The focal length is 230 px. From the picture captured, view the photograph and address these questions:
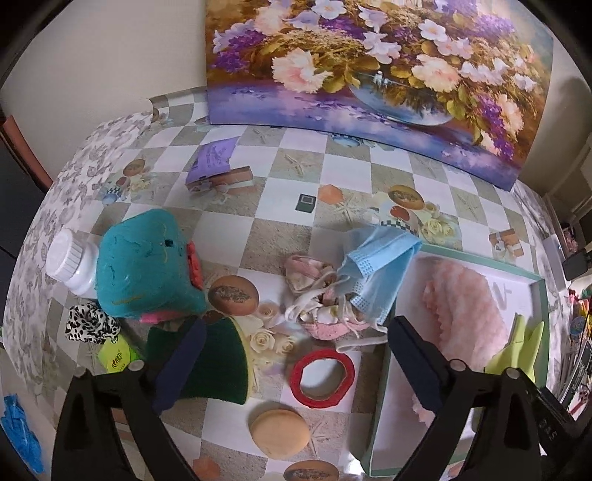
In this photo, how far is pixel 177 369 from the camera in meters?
0.075

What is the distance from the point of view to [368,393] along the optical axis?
175mm

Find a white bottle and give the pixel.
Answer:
(70, 262)

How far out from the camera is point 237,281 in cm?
22.1

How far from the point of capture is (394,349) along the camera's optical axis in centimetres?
9.9

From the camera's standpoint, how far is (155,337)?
16.9 cm

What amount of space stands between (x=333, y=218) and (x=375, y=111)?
7.45 inches

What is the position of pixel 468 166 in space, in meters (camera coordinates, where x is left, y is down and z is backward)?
(-0.305, -0.154, -0.290)

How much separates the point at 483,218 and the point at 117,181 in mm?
598

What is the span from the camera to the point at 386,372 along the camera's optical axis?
6.40 inches

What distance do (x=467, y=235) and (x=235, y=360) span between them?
1.033 ft

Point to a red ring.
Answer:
(322, 374)

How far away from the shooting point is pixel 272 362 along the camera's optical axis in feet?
0.621

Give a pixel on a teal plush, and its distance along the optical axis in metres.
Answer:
(144,266), 0.134 metres

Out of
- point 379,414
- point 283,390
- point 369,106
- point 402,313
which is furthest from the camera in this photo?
point 369,106

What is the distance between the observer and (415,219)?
0.253m

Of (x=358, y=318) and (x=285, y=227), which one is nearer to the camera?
(x=358, y=318)

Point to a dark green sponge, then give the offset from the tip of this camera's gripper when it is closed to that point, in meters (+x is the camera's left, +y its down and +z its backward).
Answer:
(218,363), offset (0.062, 0.054, -0.032)

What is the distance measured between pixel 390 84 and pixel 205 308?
1.222 ft

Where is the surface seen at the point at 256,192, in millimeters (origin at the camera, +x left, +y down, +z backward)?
(47, -74, -267)

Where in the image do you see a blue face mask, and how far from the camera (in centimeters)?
(377, 266), 16.2 centimeters

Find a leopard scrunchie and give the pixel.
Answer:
(88,322)

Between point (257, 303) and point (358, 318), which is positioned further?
point (257, 303)
